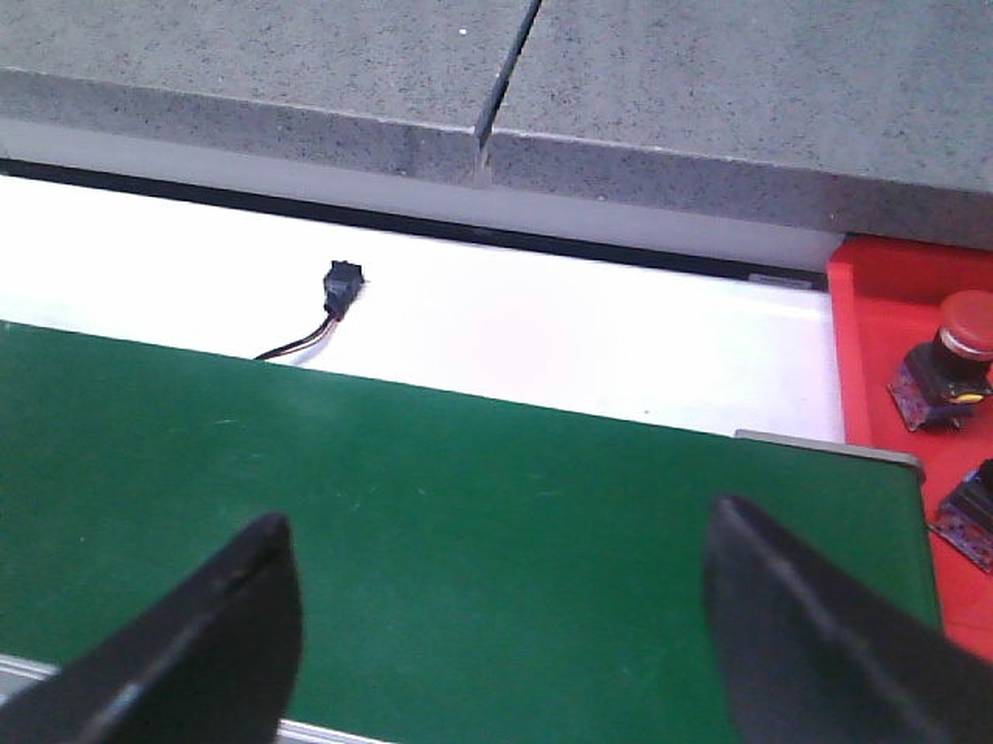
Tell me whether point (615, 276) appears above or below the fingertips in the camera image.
above
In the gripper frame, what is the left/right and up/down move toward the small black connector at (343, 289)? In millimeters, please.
left 97 millimetres, then down 57 millimetres
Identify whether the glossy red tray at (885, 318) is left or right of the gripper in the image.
right
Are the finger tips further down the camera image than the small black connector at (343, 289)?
yes
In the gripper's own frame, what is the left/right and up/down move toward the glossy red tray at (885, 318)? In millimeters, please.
right 232 millimetres, then down 72 millimetres
